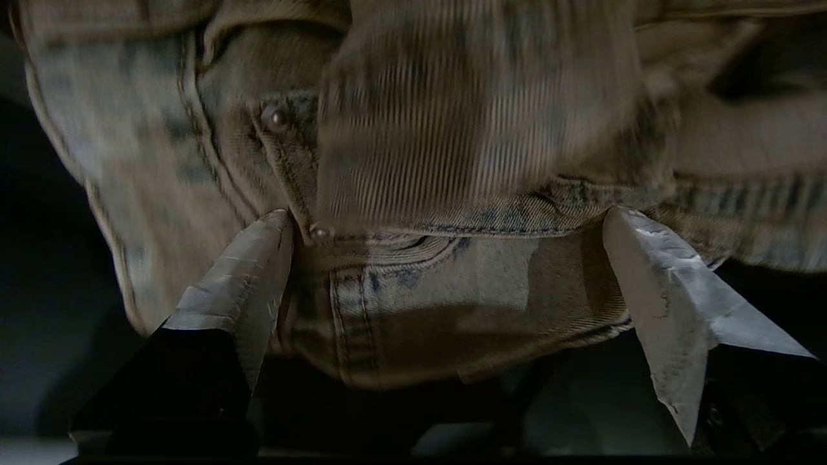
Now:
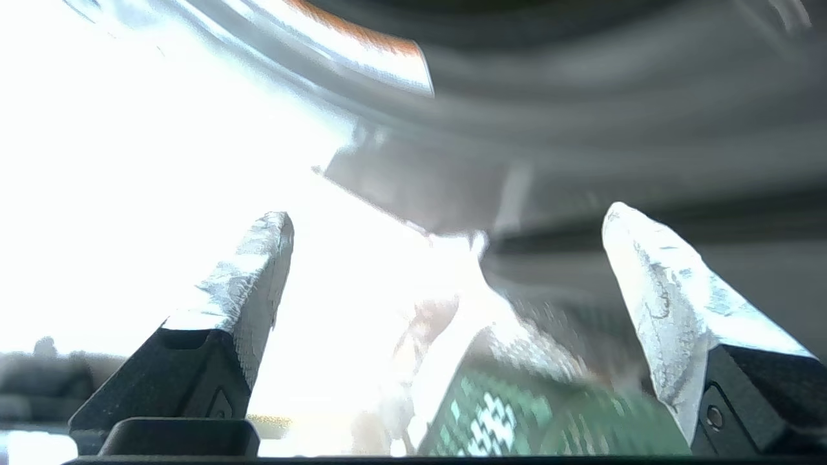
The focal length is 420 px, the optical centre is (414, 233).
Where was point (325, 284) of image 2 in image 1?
out of view
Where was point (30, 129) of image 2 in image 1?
out of view
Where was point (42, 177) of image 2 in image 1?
out of view
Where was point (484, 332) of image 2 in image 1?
out of view
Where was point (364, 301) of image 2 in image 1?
out of view
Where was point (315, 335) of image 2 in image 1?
out of view
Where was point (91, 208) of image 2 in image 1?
out of view
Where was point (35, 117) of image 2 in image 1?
out of view
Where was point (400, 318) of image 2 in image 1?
out of view
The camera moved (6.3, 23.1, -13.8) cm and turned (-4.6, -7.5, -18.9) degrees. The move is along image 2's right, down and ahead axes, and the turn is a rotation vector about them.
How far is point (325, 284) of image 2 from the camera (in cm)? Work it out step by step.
Same point in image 1: out of view, so can't triangulate
Depth ≈ 63.9 cm
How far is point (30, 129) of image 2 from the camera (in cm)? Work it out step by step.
Same point in image 1: out of view, so can't triangulate
Depth ≈ 55.2 cm
